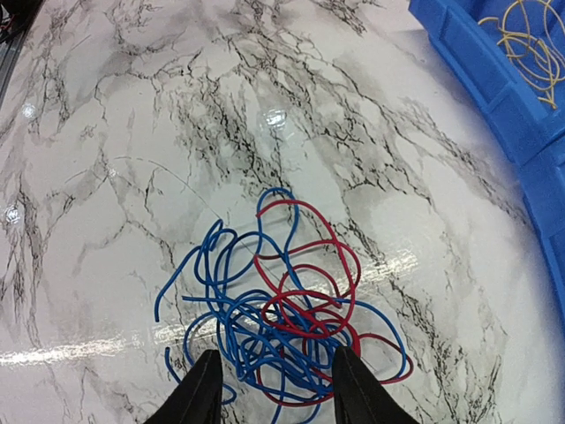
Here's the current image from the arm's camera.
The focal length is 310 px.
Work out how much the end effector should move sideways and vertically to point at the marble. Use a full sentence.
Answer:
Pointing the fingers straight at the marble calls for a shift of 0.098 m left and 0.045 m up.
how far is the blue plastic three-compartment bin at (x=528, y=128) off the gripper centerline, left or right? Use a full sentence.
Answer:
The sideways correction needed to align the end effector with the blue plastic three-compartment bin is 0.138 m right.
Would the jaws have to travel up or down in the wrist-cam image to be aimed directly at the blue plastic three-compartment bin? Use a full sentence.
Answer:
In the camera picture, the jaws need to travel toward the blue plastic three-compartment bin by going up.
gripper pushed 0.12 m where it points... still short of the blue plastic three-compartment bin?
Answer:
no
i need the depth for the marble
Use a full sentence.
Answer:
The estimated depth of the marble from the camera is 0.198 m.
